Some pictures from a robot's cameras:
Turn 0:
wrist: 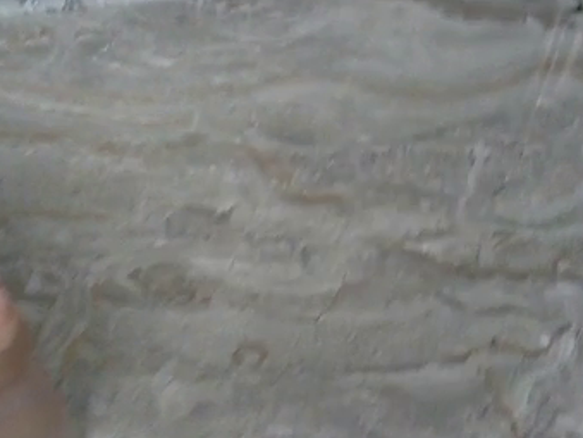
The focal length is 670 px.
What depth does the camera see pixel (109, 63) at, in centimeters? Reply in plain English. The picture puts pixel (109, 63) at a depth of 40.2 cm.
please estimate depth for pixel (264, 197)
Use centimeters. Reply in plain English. Measured from the camera, pixel (264, 197) is 33.4 cm away.
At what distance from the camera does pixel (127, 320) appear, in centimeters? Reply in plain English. From the viewpoint of this photo, pixel (127, 320) is 28.7 cm away.
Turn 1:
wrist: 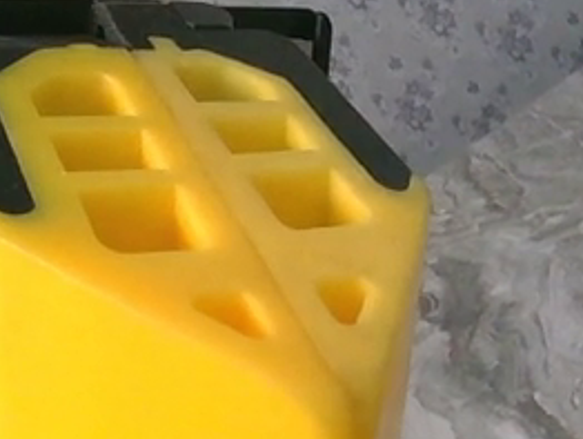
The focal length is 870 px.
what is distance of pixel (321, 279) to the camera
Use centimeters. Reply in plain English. The camera is separated from pixel (321, 279) by 8.0 cm.
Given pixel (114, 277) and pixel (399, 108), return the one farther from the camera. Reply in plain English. Given pixel (114, 277) and pixel (399, 108), the farther one from the lens is pixel (399, 108).
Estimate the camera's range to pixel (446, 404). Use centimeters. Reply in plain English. The distance from the camera to pixel (446, 404) is 54.5 cm.
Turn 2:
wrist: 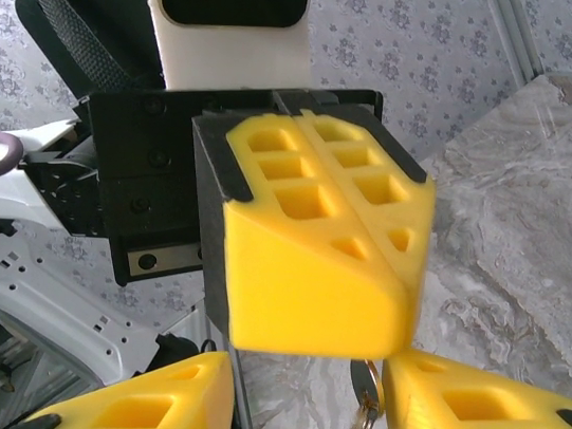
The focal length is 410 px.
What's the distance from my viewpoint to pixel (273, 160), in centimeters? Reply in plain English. From the look of it, pixel (273, 160) is 9.3 cm from the camera.
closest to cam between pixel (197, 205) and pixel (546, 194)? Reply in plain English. Of the two, pixel (197, 205) and pixel (546, 194), the one nearest the camera is pixel (197, 205).
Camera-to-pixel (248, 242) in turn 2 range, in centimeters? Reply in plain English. From the lens, pixel (248, 242) in turn 2 is about 7.8 cm away.
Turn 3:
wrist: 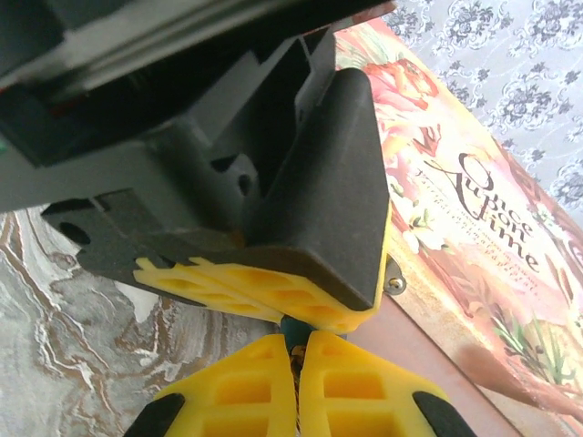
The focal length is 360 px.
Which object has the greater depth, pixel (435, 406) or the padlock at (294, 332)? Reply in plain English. As for pixel (435, 406) and the padlock at (294, 332), the farther away is the padlock at (294, 332).
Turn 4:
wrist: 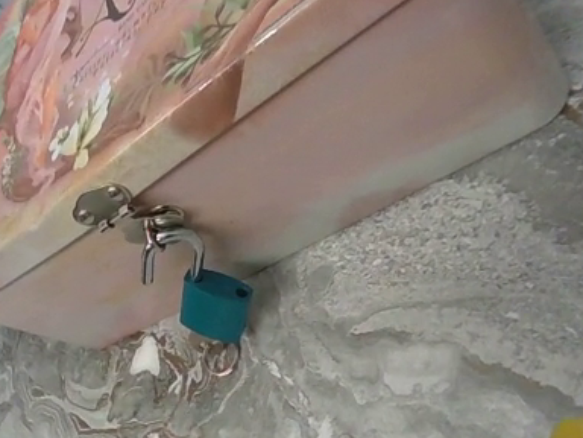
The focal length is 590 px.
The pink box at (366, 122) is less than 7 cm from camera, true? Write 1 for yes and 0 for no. 0
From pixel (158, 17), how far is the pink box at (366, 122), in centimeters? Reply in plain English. As the crow flies, pixel (158, 17) to the pink box at (366, 122) is 7.0 cm.
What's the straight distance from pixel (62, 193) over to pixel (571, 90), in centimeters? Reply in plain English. The direct distance between pixel (62, 193) and pixel (571, 90) works out to 15.3 cm.
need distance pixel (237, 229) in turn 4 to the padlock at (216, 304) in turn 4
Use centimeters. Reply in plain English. The distance from pixel (237, 229) in turn 4 to the padlock at (216, 304) in turn 4 is 2.7 cm.
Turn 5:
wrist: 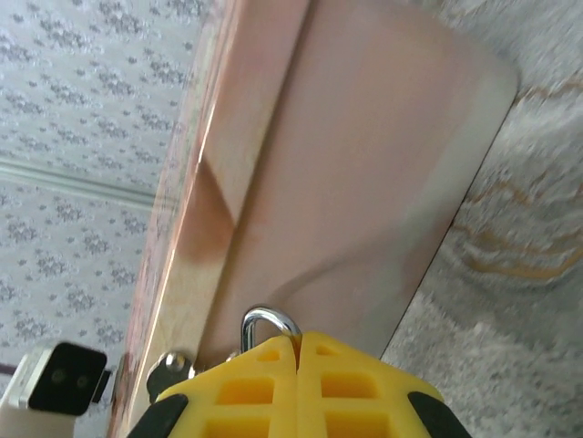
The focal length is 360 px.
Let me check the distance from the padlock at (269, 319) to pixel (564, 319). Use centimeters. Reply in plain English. The distance from the padlock at (269, 319) to pixel (564, 319) is 7.2 cm.
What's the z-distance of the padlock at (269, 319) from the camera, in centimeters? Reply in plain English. The padlock at (269, 319) appears at a camera distance of 9.8 cm.
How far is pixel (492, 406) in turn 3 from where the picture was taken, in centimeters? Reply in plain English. The distance from the camera to pixel (492, 406) in turn 3 comes out to 13.1 cm.
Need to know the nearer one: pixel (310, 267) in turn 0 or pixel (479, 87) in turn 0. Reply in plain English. Comparing pixel (310, 267) in turn 0 with pixel (479, 87) in turn 0, the nearer to the camera is pixel (310, 267) in turn 0.
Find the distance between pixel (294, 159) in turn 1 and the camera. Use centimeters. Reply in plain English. The distance from the camera to pixel (294, 159) in turn 1 comes out to 9.6 cm.
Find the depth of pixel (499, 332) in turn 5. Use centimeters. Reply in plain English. Seen from the camera, pixel (499, 332) in turn 5 lies at a depth of 9.7 cm.
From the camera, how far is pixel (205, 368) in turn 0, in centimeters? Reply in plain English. The distance from the camera to pixel (205, 368) in turn 0 comes out to 27.2 cm.
